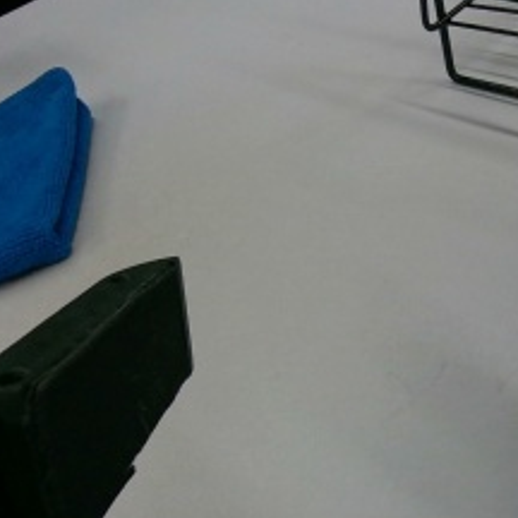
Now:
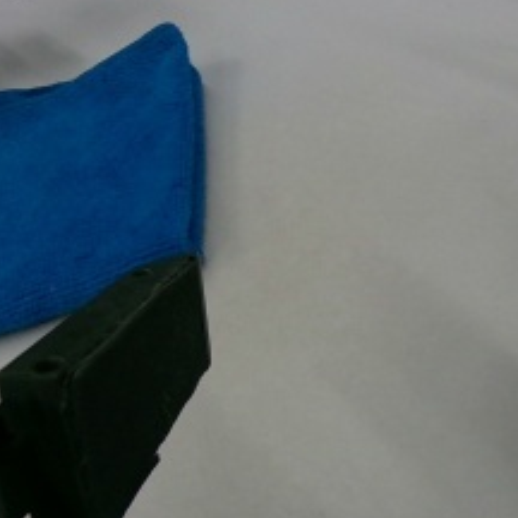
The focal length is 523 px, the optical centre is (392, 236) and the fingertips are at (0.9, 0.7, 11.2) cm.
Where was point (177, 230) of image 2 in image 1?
[41, 223]
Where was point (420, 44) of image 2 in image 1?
[269, 74]
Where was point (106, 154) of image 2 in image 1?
out of view
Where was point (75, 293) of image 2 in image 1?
out of view
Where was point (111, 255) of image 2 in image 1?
out of view
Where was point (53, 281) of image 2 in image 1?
out of view
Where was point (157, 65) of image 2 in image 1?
[47, 102]
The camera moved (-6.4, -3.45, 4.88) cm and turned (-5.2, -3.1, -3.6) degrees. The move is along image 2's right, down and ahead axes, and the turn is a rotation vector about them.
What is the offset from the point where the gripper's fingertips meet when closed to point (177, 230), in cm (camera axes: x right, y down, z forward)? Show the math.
Same point in image 1: (41, 223)
Lens distortion: small
With the camera's turn undone = (41, 223) rotated by (5.2, 3.1, 3.6) degrees = (81, 156)
Disparity in x = 81 - 177 = -96 px
Pixels from centre = 81 - 392 = -311 px
Depth = (focal length · move right - pixels from centre · move ahead) / disparity = (523 · (-6.4) - (-311) · 4.88) / (-96) = (-3347.2 - (-1517.68)) / (-96) = -1829.52 / (-96) = 19.1 cm
Right of the camera = (x - centre x) · depth / focal length = (177 - 392) · 19.1 / 523 = -7.9 cm
Down from the camera = (y - centre y) · depth / focal length = (230 - 236) · 19.1 / 523 = -0.2 cm
Offset = (right, down, depth) - fingertips = (-7.9, -0.2, 19.1) - (0.9, 0.7, 11.2) = (-8.8, -0.9, 7.9) cm
Would closing now pinch that exact spot? no
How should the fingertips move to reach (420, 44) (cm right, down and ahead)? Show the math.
Same point in image 1: (269, 74)
Lens distortion: small
With the camera's turn undone = (269, 74) rotated by (5.2, 3.1, 3.6) degrees = (307, 16)
Disparity in x = 307 - 420 = -113 px
Pixels from centre = 307 - 392 = -85 px
Depth = (focal length · move right - pixels from centre · move ahead) / disparity = (523 · (-6.4) - (-85) · 4.88) / (-113) = (-3347.2 - (-414.8)) / (-113) = -2932.4 / (-113) = 26.0 cm
Right of the camera = (x - centre x) · depth / focal length = (420 - 392) · 26.0 / 523 = 1.4 cm
Down from the camera = (y - centre y) · depth / focal length = (44 - 236) · 26.0 / 523 = -9.5 cm
Offset = (right, down, depth) - fingertips = (1.4, -9.5, 26.0) - (0.9, 0.7, 11.2) = (0.5, -10.2, 14.8) cm
Would closing now pinch that exact spot? no
